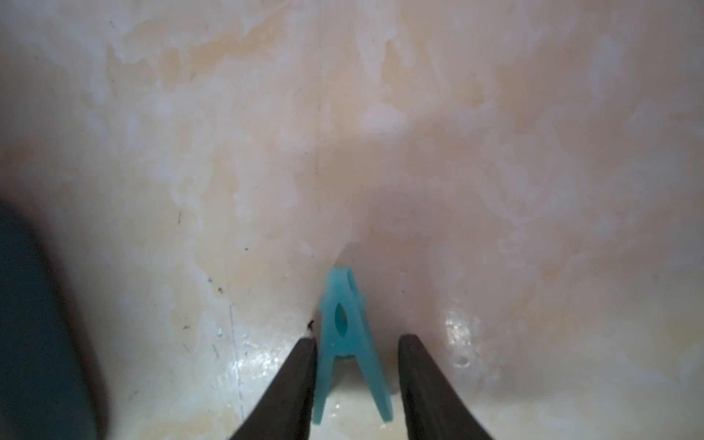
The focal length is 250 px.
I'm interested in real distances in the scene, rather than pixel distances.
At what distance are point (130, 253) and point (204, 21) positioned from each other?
93 millimetres

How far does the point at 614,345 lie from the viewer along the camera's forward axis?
0.09 metres

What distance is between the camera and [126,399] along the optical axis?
10.9 cm

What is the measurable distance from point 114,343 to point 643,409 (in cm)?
21.4

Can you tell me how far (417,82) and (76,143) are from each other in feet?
0.46

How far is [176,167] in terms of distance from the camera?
0.10 meters

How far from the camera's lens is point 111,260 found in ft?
0.34

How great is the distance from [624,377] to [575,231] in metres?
0.06

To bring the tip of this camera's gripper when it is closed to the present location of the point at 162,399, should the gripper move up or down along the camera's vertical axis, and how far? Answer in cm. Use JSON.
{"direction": "down", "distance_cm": 2.4}

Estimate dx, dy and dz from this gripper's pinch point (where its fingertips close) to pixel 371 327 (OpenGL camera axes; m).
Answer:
(0.007, 0.010, -0.003)

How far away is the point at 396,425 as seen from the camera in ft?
0.33

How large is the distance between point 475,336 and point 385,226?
0.05m

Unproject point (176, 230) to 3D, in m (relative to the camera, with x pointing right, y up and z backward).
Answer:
(-0.072, -0.005, -0.101)

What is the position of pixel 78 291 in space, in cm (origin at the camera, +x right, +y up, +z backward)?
(-11.9, -3.0, -10.6)

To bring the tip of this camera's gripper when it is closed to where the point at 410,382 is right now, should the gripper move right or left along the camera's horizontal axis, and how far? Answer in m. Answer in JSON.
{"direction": "right", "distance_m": 0.018}

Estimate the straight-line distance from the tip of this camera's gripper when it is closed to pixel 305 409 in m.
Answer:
0.02

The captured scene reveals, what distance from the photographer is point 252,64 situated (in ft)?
0.31

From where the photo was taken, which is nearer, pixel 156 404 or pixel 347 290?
pixel 347 290

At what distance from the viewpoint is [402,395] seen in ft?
0.30

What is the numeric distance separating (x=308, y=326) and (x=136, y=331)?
0.250 ft

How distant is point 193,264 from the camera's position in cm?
10.2

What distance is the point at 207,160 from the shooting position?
0.10 metres

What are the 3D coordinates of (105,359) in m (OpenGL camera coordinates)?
(-0.109, -0.058, -0.108)
